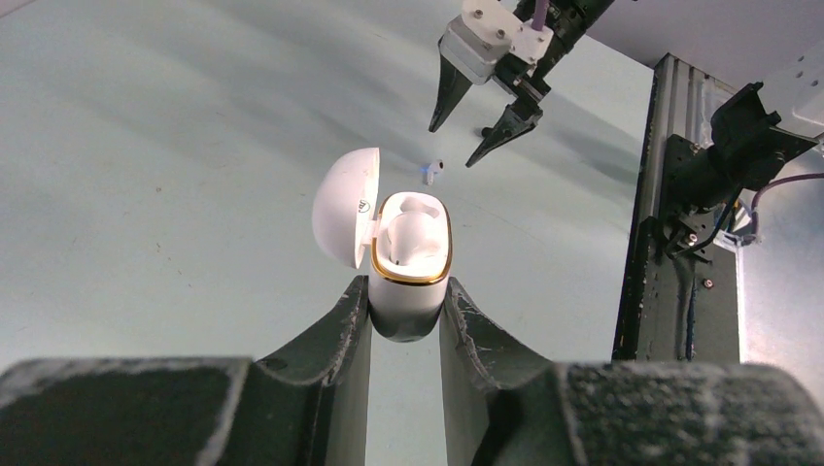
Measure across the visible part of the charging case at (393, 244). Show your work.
Actual size ~ 5.2 cm
Edge pixels: (337, 161), (438, 309)
Apparent size = sqrt((438 - 337)**2 + (309 - 161)**2) = 179 px
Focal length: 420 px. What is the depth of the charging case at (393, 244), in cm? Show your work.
Distance from the camera = focal length * actual size / apparent size = 420 * 5.2 / 179 = 12.2 cm
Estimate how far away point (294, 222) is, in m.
0.395
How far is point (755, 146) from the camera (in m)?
0.428
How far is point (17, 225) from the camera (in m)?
0.334
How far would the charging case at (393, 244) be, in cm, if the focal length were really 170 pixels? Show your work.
Distance from the camera = focal length * actual size / apparent size = 170 * 5.2 / 179 = 4.9 cm
